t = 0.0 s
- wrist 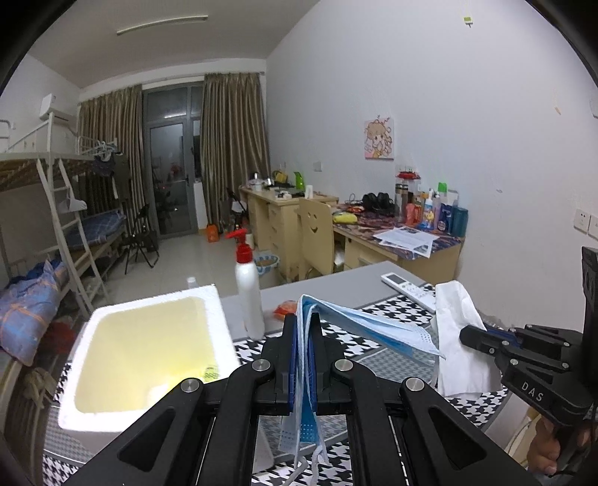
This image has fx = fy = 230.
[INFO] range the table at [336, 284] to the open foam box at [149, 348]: 45.8 centimeters
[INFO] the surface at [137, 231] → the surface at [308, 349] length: 347.9 centimeters
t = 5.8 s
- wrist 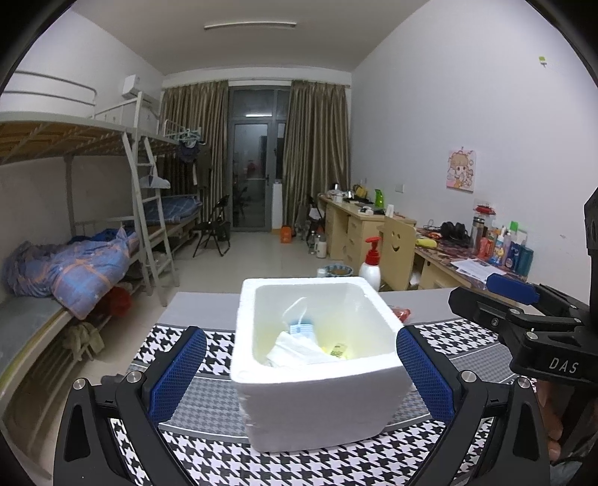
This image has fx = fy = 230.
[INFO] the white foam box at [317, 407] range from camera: 17.4 centimeters
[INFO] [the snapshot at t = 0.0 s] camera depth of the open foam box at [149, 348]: 22.9 centimeters
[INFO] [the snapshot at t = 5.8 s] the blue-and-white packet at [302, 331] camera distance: 32.0 centimeters
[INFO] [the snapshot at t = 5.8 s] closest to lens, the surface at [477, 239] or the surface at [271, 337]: the surface at [271, 337]
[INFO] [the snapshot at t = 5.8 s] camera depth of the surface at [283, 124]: 346.3 centimeters
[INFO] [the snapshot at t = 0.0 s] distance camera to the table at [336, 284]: 58.7 centimeters
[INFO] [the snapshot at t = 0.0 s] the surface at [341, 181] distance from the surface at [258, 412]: 206.1 centimeters
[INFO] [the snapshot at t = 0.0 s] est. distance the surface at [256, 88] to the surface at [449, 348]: 421.4 centimeters
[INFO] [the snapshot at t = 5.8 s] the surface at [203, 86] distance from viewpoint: 283.7 centimeters
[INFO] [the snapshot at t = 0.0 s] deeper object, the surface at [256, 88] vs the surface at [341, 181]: the surface at [256, 88]
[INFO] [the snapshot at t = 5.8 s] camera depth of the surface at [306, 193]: 372.1 centimeters
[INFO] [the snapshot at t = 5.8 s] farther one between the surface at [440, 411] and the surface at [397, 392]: the surface at [397, 392]
